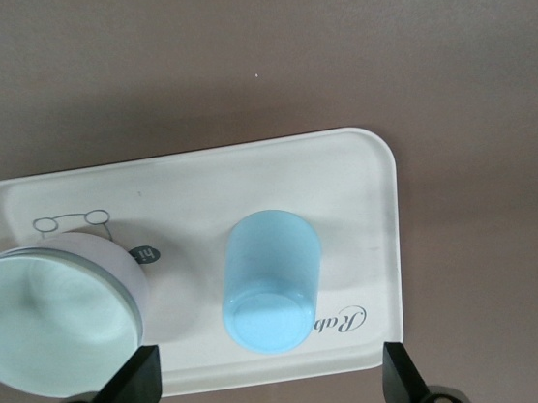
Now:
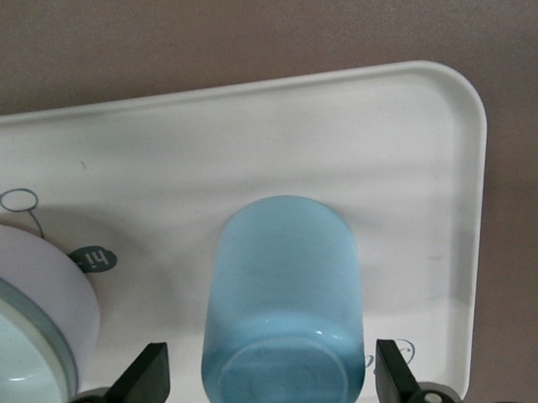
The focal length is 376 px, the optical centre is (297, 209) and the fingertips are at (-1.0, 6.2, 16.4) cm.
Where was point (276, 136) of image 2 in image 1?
[263, 174]
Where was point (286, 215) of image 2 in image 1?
[271, 223]
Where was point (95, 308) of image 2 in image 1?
[146, 288]
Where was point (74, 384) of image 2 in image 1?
[141, 331]
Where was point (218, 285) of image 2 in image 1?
[228, 267]
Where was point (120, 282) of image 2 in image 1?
[162, 270]
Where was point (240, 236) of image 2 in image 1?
[241, 237]
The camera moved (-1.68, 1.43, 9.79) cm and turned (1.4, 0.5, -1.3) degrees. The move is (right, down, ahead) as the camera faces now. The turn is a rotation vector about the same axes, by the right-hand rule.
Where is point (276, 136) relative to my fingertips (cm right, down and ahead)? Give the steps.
Same point in image 1: (263, 174)
Lens distortion: small
Corrected for the turn = (263, 174) rotated by (-1.4, -0.5, 1.3) degrees = (260, 182)
Parallax in y = 182 - 136 = 46 px
Pixels from centre = 182 - 209 = -27 px
Depth = (focal length * move down - pixels from centre * move ahead) / parallax = (376 * 1.43 - (-27) * 9.79) / 46 = (537.68 - (-264.33)) / 46 = 802.01 / 46 = 17.4 cm
Right of the camera = (x - centre x) * depth / focal length = (276 - 297) * 17.4 / 376 = -1.0 cm
Down from the camera = (y - centre y) * depth / focal length = (136 - 209) * 17.4 / 376 = -3.4 cm
From the fingertips = (right, down, depth) - fingertips = (-1.0, -3.4, 17.4) - (-1.0, 6.2, 16.4) = (0.0, -9.6, 1.0) cm
Between the fingers? no
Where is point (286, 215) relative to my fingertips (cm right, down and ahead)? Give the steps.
Same point in image 1: (271, 223)
Lens distortion: small
Corrected for the turn = (271, 223) rotated by (-1.4, -0.5, 1.3) degrees = (267, 232)
Parallax in x = 267 - 286 = -19 px
Pixels from centre = 267 - 297 = -30 px
Depth = (focal length * move right - pixels from centre * move ahead) / parallax = (376 * (-1.68) - (-30) * 9.79) / (-19) = (-631.68 - (-293.7)) / (-19) = -337.98 / (-19) = 17.8 cm
Right of the camera = (x - centre x) * depth / focal length = (286 - 297) * 17.8 / 376 = -0.5 cm
Down from the camera = (y - centre y) * depth / focal length = (215 - 209) * 17.8 / 376 = 0.3 cm
From the fingertips = (right, down, depth) - fingertips = (-0.5, 0.3, 17.8) - (-1.0, 6.2, 16.4) = (0.5, -5.9, 1.4) cm
Between the fingers? no
